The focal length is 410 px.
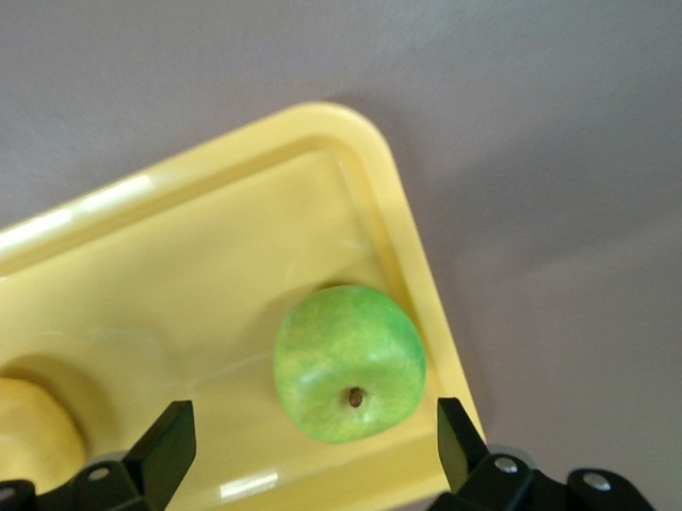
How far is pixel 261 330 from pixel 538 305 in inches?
7.02

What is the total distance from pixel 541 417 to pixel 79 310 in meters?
0.322

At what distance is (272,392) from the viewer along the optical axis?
0.276 meters

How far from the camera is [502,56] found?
0.210 meters

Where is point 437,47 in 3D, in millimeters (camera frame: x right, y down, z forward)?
(48, -106, 207)

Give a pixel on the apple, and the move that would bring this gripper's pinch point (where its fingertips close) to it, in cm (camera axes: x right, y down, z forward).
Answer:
[350,363], offset (1.4, -1.1, 2.5)

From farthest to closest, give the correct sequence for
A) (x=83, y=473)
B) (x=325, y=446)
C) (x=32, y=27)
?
(x=325, y=446), (x=32, y=27), (x=83, y=473)

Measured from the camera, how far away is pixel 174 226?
0.753ft

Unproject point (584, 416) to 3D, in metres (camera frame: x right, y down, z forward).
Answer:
(0.179, 0.119, 0.303)

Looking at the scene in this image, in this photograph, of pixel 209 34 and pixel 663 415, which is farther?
pixel 663 415

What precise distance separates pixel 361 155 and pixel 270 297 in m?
0.105

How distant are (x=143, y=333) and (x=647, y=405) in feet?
1.172

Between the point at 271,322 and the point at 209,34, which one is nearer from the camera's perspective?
the point at 209,34

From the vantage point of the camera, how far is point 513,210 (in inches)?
9.48

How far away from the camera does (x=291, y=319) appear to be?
211mm

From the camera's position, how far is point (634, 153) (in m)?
0.232

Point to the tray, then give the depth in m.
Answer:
(192, 278), 0.242 m

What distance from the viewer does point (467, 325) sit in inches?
10.57

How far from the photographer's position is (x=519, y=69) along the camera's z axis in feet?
0.699
